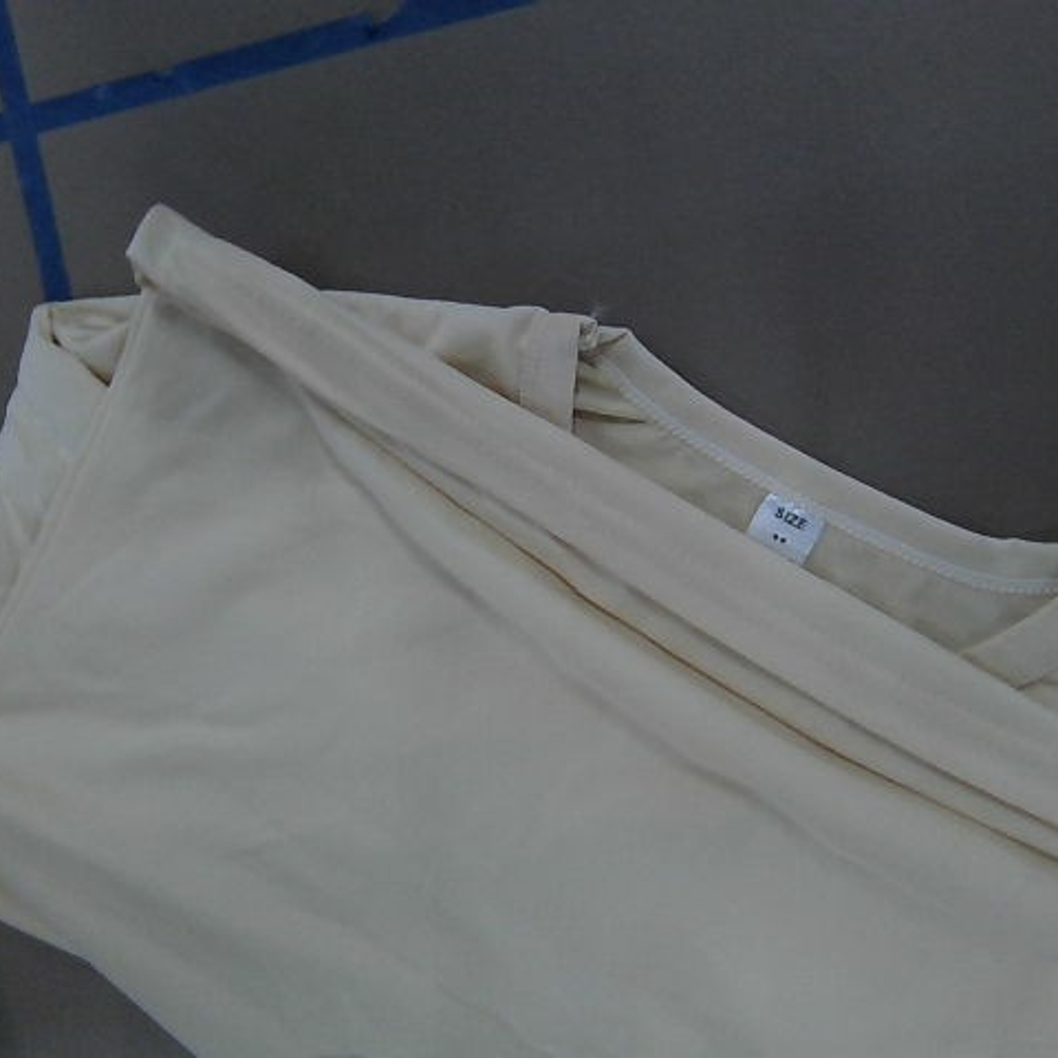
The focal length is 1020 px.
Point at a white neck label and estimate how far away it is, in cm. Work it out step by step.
Pixel: (783, 523)
Endpoints: (756, 510), (815, 544)
Apparent size = √((815 − 756)² + (544 − 510)²) = 68 px
Real size ≈ 2.1 cm
Depth = focal length × real size ÷ apparent size = 1020 × 2.1 ÷ 68 = 31.5 cm
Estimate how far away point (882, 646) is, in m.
0.300
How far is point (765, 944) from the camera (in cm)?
32.0
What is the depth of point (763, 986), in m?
0.319
